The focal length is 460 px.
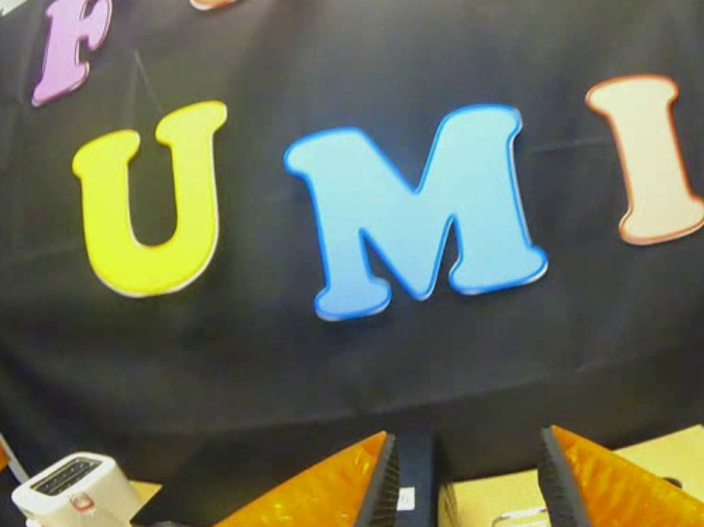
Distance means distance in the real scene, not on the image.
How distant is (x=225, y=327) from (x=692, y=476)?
2.411 feet

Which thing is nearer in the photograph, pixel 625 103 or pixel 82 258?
pixel 625 103

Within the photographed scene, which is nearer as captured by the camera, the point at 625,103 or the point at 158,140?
the point at 625,103

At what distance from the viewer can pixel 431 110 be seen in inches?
24.10

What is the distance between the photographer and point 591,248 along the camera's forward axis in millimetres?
578

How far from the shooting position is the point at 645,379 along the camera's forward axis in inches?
22.11

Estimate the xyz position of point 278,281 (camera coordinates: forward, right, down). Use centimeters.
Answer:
(66.3, -10.9, 3.0)

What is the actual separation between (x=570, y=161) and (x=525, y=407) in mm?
422

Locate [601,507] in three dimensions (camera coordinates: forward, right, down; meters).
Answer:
(0.079, 0.053, 0.066)

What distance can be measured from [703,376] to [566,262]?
32.8 centimetres

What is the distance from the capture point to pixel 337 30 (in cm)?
63.0

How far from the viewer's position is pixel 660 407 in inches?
21.84

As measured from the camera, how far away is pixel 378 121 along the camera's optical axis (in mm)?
626

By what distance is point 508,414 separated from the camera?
0.609 metres

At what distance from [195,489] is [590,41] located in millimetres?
913

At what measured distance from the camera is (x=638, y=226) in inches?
21.94

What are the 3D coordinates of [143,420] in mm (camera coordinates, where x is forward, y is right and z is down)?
(703, -387, 311)

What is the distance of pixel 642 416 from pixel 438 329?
0.370 metres

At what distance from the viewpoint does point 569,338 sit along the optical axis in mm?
589

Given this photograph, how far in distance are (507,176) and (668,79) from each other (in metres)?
0.339

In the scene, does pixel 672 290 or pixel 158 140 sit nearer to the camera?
pixel 672 290
